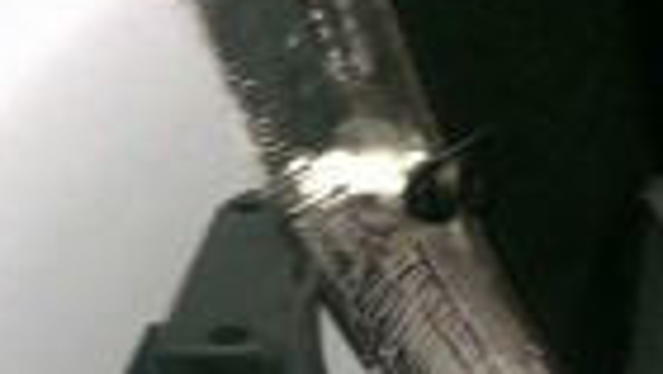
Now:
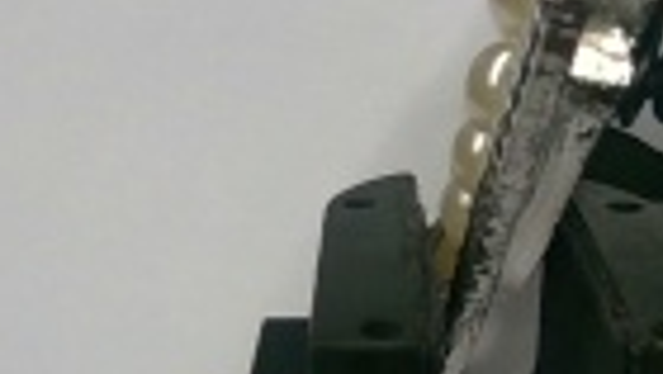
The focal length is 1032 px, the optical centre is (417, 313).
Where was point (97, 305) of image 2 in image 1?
out of view
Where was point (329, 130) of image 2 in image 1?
[96, 181]
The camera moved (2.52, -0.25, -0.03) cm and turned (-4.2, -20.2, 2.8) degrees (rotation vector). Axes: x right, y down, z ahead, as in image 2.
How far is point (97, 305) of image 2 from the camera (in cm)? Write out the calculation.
Same point in image 1: out of view, so can't triangulate
Depth ≈ 18.6 cm
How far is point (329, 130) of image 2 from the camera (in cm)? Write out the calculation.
Same point in image 1: (96, 181)
Lens distortion: small
With the camera's turn undone = (96, 181) rotated by (4.2, 20.2, -2.8) degrees = (461, 117)
Disparity in x = 461 - 329 = 132 px
Pixels from centre = 461 - 417 = 44 px
Depth = (focal length · move right - pixels from centre · move ahead) / disparity = (1032 · 2.52 - 44 · (-0.03)) / 132 = (2600.64 - (-1.32)) / 132 = 2601.96 / 132 = 19.7 cm
